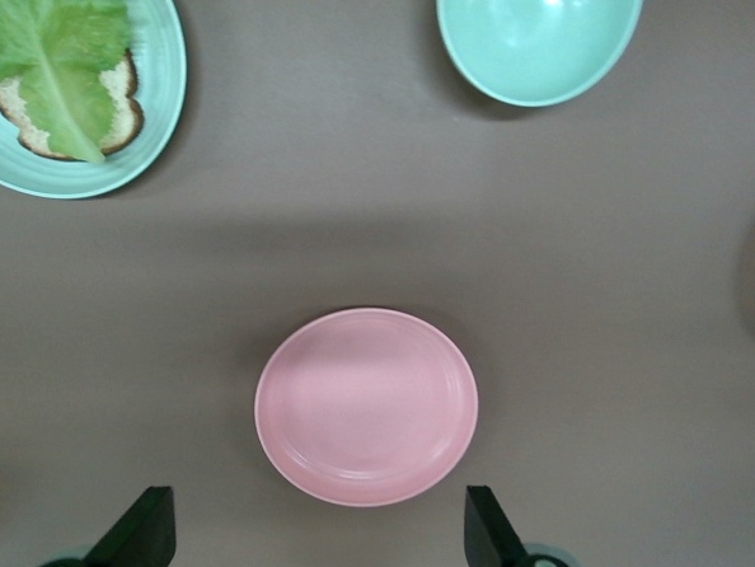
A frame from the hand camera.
Operator: Please give the horizontal and the vertical move that line up the jaws with the mint green bowl located at x=528, y=51.
Robot: The gripper is lined up with the mint green bowl located at x=528, y=51 once it moves 0.139 metres right and 0.235 metres up.
Operator: What left-right shift would put the TCP in line with the plate located at x=366, y=399?
Robot: The side-to-side move that centers the gripper on the plate located at x=366, y=399 is 0.023 metres right.
Operator: how far ahead of the gripper tips is the plate located at x=366, y=399 along its axis
Robot: The forward distance from the fingertips along the gripper's axis to the plate located at x=366, y=399 is 0.290 metres.
Operator: Along the tool's pointing axis, how far past the tip is the mint green bowl located at x=528, y=51?
Robot: The axial distance from the jaws to the mint green bowl located at x=528, y=51 is 0.217 metres.
